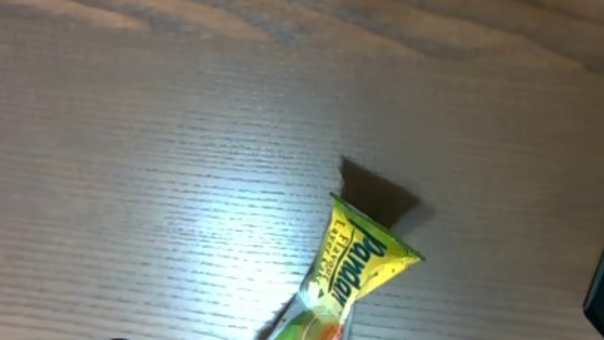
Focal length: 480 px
Measured from the camera, point (468, 297) is 27.2 centimetres away.
Between point (15, 294) and point (224, 83), the more distant from the lens is point (15, 294).
Point (186, 260) lies at roughly 27.9 centimetres from the camera.
The distance from the camera to point (149, 297) is 28.6 centimetres.
The estimated depth of point (319, 143) from the camera is 25.6 centimetres.
The distance separating point (500, 141) and point (15, 294) is roughly 28.7 centimetres.
